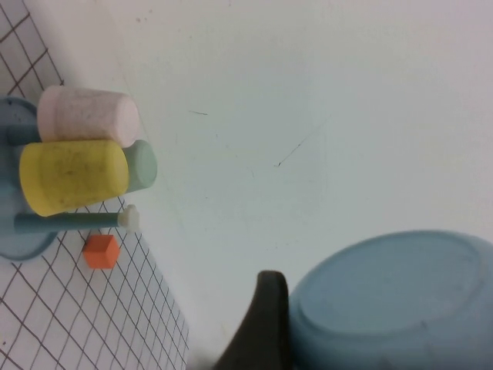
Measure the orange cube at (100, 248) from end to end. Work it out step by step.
Real size ≈ 5.1 cm
Edge pixels: (100, 235), (100, 268)
Size in the image = 268 - 235 = 33 px
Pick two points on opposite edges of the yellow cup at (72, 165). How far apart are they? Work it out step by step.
Real size ≈ 7.2 cm
Edge pixels: (71, 141), (76, 207)
Size in the image = sqrt((76 - 71)^2 + (207 - 141)^2) = 66 px
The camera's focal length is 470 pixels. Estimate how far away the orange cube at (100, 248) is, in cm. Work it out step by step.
Distance from the camera = focal length * real size / size in the image = 470 * 5.1 / 33 = 72.6 cm
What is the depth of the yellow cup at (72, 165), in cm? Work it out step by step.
Distance from the camera = focal length * real size / size in the image = 470 * 7.2 / 66 = 51.3 cm
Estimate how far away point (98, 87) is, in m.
0.735
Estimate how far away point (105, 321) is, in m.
0.774
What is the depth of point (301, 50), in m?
0.656
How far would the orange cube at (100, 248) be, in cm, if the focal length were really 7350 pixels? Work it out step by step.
Distance from the camera = focal length * real size / size in the image = 7350 * 5.1 / 33 = 1135.9 cm
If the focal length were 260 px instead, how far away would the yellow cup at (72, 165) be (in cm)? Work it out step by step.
Distance from the camera = focal length * real size / size in the image = 260 * 7.2 / 66 = 28.4 cm
